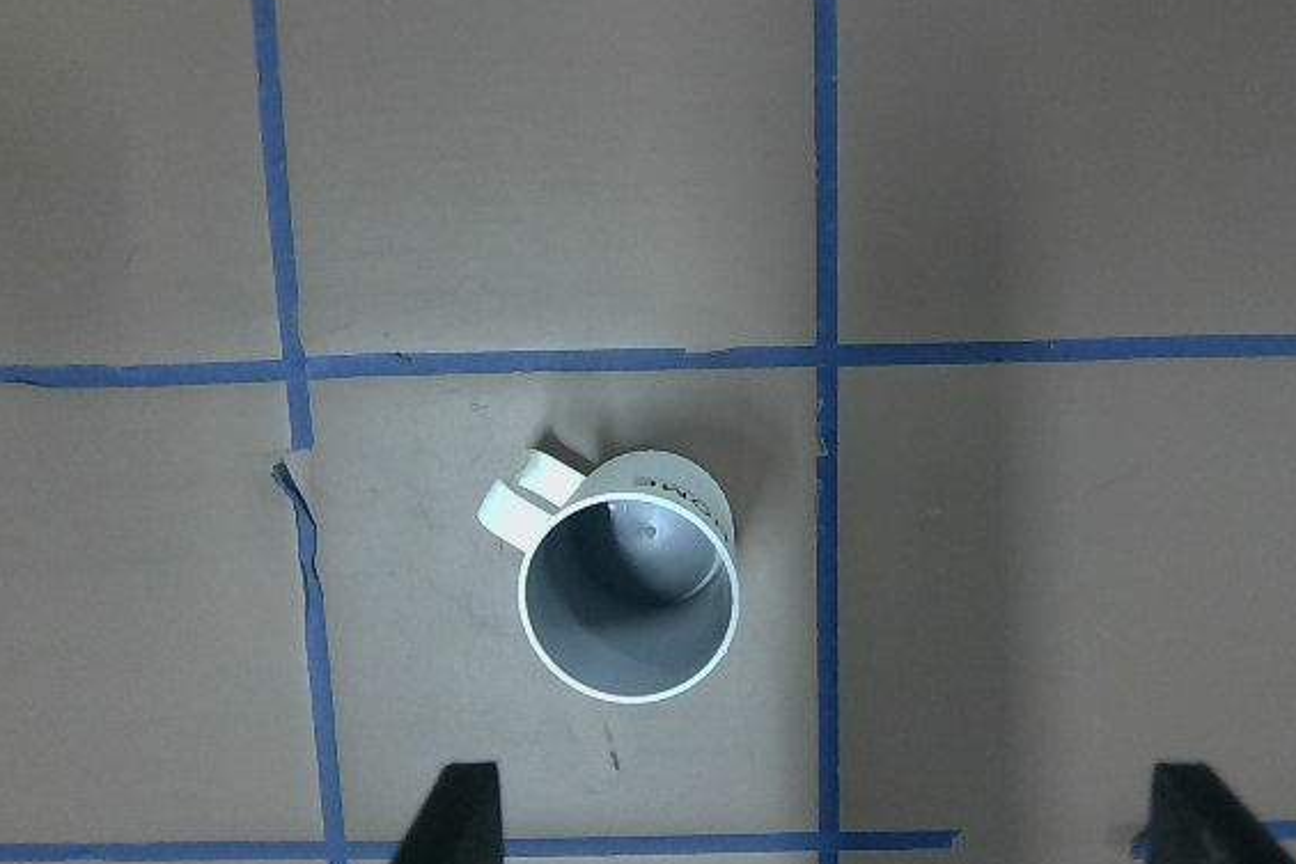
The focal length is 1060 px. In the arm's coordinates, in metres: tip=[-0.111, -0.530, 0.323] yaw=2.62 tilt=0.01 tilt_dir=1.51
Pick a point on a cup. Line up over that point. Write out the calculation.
Cup: at (629, 580)
Spot straight below the gripper: (764, 445)
Offset right in the picture ≈ -0.064 m
Offset up in the picture ≈ -0.062 m
Picture right, in the arm's axes = (cos(yaw), sin(yaw)) = (cos(2.62), sin(2.62)) = (-0.867, 0.498)
Picture up, in the arm's axes = (-sin(yaw), cos(yaw)) = (-0.498, -0.867)
Move = offset right × picture right + offset up × picture up = -0.064 × (-0.867, 0.498) + (-0.062) × (-0.498, -0.867) = (0.086, 0.022) m
Goal = tip + move = (-0.111, -0.530) + (0.086, 0.022) = (-0.025, -0.508) m
Distance to move = √(0.086² + 0.022²) = 0.089 m
Lined up already (within 0.02 m)? 0.089 ≥ 0.02, so no
